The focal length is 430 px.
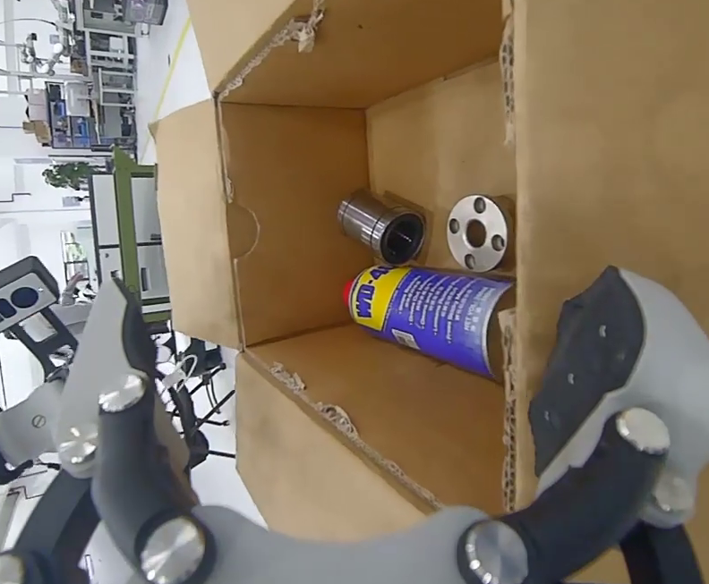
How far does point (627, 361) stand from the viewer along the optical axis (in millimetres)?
75

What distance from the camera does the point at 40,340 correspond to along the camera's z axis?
12.88 inches

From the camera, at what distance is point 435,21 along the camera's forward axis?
0.22m

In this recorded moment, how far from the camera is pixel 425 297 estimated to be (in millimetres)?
310

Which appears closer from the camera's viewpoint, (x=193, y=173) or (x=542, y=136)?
(x=542, y=136)

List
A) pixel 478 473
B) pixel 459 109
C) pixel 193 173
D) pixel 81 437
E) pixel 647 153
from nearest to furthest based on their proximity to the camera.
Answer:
pixel 81 437, pixel 647 153, pixel 478 473, pixel 459 109, pixel 193 173

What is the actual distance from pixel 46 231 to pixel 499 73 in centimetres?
712.7

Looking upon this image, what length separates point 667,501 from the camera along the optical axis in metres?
0.07

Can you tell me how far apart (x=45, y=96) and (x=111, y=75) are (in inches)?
35.80

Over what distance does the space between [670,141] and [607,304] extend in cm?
5.1

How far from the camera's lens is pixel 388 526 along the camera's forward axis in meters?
0.21

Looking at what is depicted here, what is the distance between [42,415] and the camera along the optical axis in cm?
29.3

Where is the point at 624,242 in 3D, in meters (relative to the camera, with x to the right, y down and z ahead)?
(0.069, -0.012, 0.108)

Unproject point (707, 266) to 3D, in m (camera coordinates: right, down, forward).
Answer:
(0.087, -0.006, 0.101)

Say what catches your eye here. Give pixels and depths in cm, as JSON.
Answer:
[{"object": "metal cylinder", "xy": [381, 230], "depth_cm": 35.8}, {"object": "blue spray can", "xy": [433, 315], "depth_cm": 29.8}, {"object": "round flange", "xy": [481, 235], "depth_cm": 31.7}]

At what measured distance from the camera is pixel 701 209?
100 millimetres

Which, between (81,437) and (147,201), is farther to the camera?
(147,201)

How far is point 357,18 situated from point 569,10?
0.14 meters
